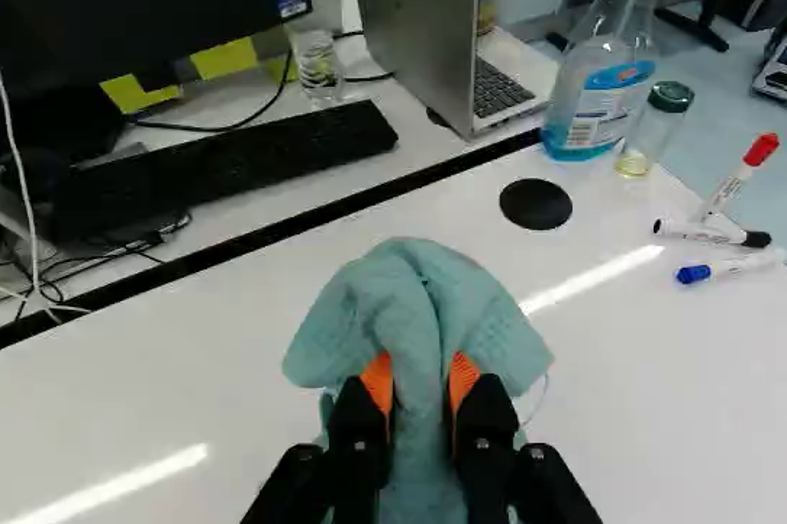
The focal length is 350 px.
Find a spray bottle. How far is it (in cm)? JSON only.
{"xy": [600, 67], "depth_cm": 37.7}
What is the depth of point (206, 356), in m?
0.349
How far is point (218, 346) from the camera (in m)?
0.355
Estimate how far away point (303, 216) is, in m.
0.438
